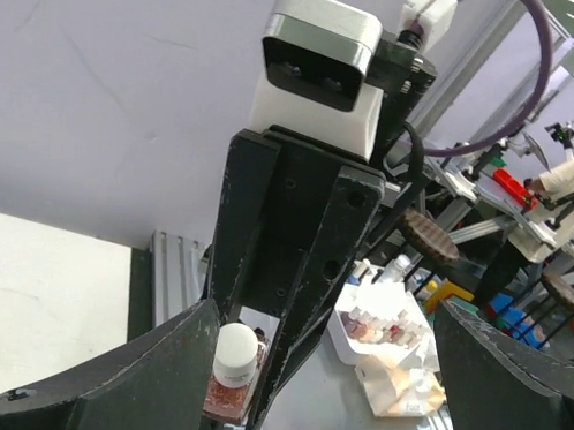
[request] Which side of the fingers is the white cylindrical cap at <236, 352> on, and how far over? [centimetres]
[reply] left 3 cm
